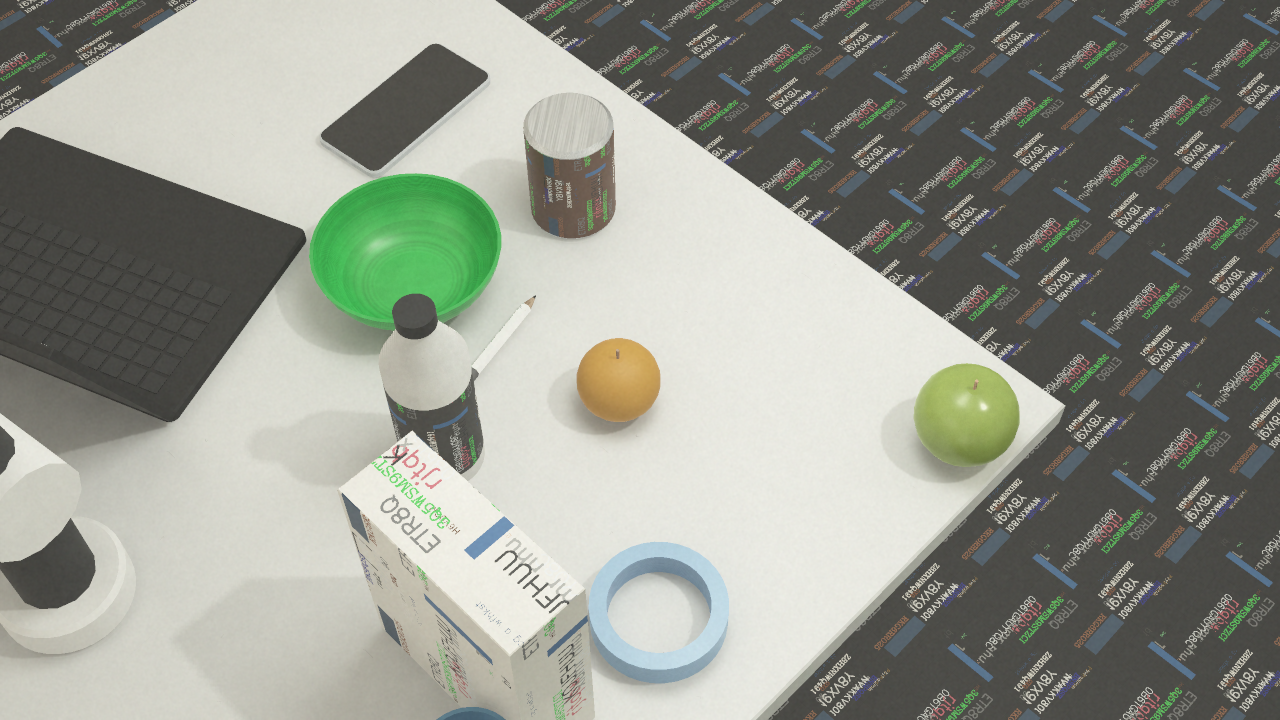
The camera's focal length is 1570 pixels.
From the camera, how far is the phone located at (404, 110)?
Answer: 1.43 m
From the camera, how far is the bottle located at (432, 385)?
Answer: 1.10 m
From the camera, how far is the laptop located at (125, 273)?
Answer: 1.32 m
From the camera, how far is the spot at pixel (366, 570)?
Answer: 1.07 m
